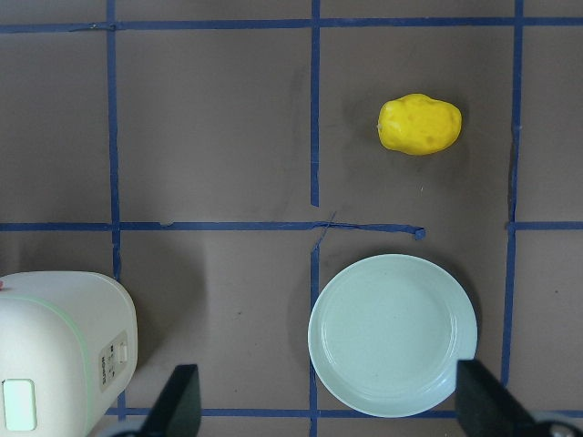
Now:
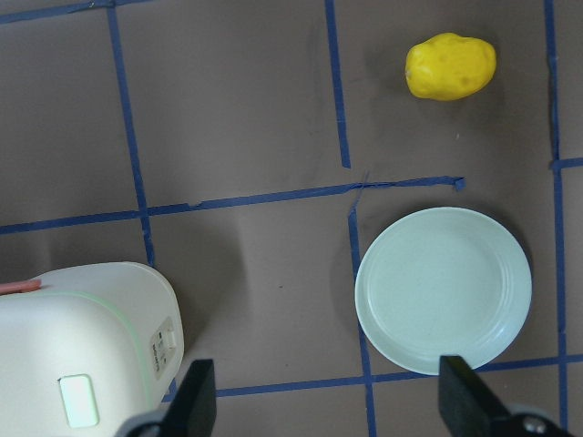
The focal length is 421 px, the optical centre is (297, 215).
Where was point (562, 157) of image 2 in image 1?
[517, 220]
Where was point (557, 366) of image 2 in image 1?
hidden
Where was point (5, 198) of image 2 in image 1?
out of view
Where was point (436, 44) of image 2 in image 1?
[407, 103]
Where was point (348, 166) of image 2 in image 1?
[316, 204]
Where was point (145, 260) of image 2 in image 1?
[110, 273]
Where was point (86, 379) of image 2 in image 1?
[29, 384]
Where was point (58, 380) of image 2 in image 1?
[2, 382]
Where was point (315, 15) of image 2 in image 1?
[300, 62]
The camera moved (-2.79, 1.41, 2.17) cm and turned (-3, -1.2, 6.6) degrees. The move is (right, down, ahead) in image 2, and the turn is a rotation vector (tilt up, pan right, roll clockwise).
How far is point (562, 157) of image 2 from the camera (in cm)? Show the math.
Match in image 1: (517, 220)
Lens distortion: small
Corrected for the turn = (517, 220) rotated by (3, 1.2, -6.6) degrees = (527, 172)
Parallax in x = 527 − 562 = -35 px
Pixels from centre = 527 − 297 = 230 px
Depth = (focal length × move right − pixels from centre × move ahead) / parallax = (421 × (-2.79) − 230 × 2.17) / (-35) = (-1174.59 − 499.1) / (-35) = -1673.69 / (-35) = 47.8 cm
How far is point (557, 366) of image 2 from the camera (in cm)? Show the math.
Match in image 1: hidden, so can't triangulate
Depth by eye ≈ 51.6 cm
